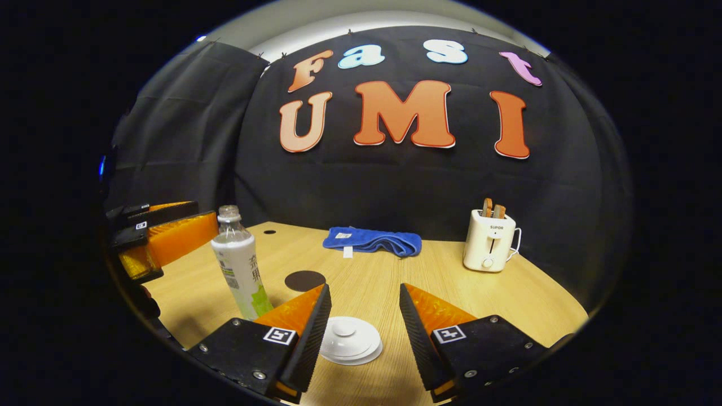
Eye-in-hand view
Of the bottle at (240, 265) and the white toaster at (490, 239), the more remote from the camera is the white toaster.
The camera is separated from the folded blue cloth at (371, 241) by 537 mm.
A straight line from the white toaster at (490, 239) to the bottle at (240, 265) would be 459 mm long.
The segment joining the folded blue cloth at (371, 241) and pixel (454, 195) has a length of 309 mm.
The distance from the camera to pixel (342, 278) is 370 mm.
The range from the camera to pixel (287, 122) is 699 mm.
